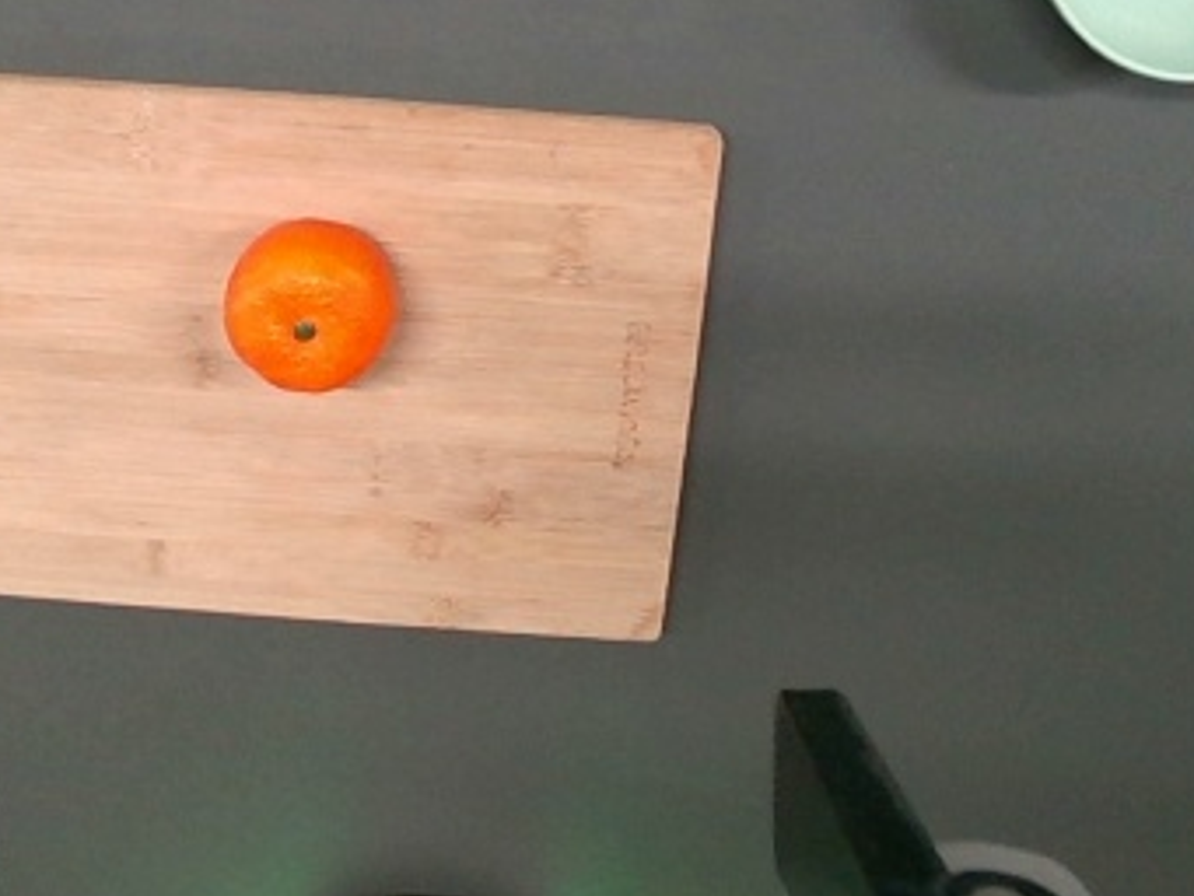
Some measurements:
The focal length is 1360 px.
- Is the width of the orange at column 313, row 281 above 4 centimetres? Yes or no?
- Yes
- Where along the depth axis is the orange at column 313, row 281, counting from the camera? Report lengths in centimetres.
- Approximately 52.5 centimetres
